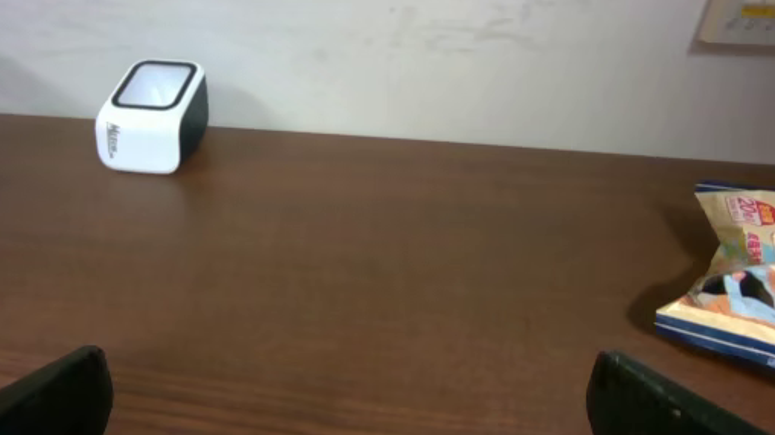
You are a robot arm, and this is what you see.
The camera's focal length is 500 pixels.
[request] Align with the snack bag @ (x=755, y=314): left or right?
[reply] right
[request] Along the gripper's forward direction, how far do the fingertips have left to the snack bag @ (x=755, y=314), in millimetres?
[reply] 190 millimeters
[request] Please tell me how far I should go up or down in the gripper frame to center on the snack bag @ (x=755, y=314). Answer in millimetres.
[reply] down 135 millimeters
